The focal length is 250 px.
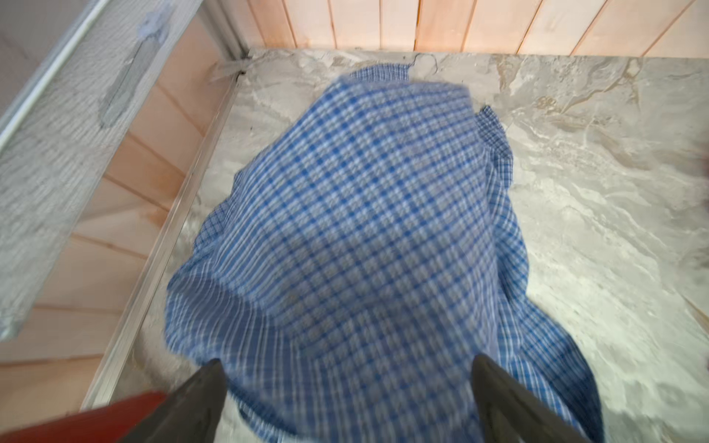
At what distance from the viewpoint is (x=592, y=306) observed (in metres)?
0.214

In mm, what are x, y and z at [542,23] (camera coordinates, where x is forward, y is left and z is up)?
(298, -234, 230)

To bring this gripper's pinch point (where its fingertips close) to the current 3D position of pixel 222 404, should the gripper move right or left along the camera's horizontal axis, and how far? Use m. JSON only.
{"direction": "left", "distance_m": 0.045}

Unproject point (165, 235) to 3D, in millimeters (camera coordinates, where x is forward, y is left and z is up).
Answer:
(342, 251, -10)

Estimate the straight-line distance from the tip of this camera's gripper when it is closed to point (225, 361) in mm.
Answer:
93

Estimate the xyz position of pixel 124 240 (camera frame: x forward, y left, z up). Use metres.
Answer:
(0.307, 0.277, -0.015)

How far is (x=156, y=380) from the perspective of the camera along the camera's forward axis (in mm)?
243

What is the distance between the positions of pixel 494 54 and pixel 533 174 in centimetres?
16.3

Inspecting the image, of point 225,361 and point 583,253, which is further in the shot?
point 583,253

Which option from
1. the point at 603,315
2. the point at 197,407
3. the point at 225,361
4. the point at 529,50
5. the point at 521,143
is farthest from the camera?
the point at 529,50

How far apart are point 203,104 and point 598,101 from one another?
512 mm

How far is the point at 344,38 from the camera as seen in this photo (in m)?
0.364

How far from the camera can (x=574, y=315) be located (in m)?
0.213

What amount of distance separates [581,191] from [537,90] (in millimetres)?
123

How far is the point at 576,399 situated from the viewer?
0.180 metres

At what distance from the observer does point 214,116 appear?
1.324 ft

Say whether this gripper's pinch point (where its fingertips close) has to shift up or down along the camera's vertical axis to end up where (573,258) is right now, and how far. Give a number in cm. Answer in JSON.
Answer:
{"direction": "up", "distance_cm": 2.4}

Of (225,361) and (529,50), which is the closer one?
(225,361)

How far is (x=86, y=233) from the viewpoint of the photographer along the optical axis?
27.0cm

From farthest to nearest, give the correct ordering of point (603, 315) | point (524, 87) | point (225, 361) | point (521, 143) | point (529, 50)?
point (529, 50)
point (524, 87)
point (521, 143)
point (603, 315)
point (225, 361)

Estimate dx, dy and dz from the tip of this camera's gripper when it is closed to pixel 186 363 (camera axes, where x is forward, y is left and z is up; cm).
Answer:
(14.9, 15.7, -7.3)

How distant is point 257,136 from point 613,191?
393mm

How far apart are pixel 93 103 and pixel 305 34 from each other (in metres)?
0.297

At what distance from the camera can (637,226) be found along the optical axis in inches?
9.00

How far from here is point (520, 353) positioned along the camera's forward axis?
178mm

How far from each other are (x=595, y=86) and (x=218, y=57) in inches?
19.91

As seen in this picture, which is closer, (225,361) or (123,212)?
(225,361)
